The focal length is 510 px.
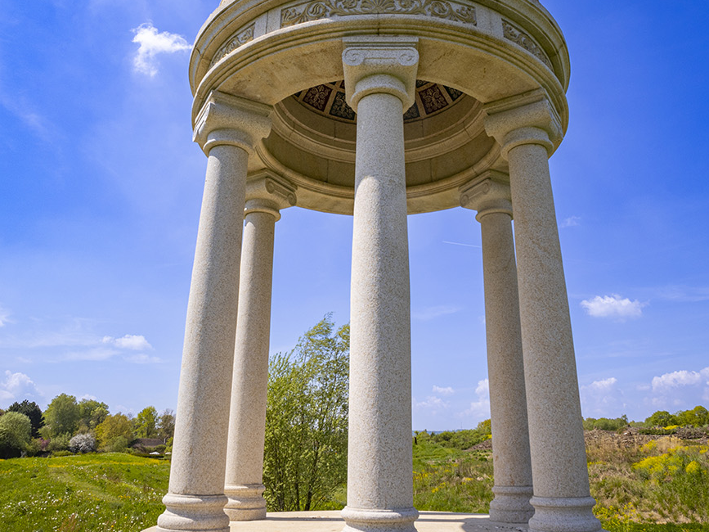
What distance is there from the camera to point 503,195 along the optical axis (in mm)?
23082

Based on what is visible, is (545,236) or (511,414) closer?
(545,236)

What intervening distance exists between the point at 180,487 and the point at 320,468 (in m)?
24.7

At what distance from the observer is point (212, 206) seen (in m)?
17.1

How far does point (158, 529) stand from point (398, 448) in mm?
7968

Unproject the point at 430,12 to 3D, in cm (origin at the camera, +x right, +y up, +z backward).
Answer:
(252, 831, -1575)

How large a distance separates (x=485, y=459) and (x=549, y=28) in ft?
205

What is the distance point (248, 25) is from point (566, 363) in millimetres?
15397

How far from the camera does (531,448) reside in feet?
50.3

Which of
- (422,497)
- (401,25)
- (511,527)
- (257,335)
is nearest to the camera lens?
(401,25)

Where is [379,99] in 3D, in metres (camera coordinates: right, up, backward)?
(0.80, 5.23, -15.29)

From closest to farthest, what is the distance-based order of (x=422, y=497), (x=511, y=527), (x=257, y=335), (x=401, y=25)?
(x=401, y=25) → (x=511, y=527) → (x=257, y=335) → (x=422, y=497)

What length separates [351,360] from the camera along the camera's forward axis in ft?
43.2

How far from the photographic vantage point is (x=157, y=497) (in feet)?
171

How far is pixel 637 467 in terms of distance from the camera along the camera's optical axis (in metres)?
52.4

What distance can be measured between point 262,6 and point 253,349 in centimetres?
1356

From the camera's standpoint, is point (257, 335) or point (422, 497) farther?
point (422, 497)

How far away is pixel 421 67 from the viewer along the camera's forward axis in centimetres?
1694

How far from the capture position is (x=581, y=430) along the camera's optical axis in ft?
52.3

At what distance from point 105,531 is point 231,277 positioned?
102ft

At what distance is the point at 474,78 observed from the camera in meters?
17.4

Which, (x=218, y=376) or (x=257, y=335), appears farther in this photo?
(x=257, y=335)

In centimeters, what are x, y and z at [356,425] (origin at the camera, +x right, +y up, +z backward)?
(10, -386, -1329)
